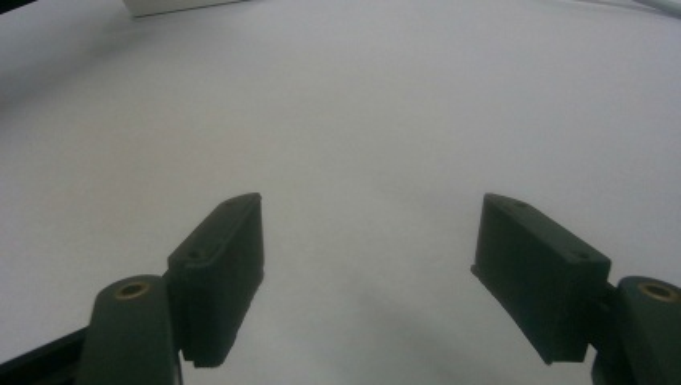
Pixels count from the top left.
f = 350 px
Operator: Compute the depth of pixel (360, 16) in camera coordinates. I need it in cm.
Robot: 32.0
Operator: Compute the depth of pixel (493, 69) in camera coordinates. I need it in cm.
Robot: 25.4
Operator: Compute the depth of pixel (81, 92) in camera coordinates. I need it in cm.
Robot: 29.5
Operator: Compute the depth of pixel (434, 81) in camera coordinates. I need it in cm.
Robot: 25.3
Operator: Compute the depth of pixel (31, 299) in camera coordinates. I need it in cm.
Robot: 17.8
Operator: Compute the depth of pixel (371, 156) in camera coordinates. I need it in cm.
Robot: 21.4
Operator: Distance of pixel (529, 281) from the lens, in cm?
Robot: 7.9
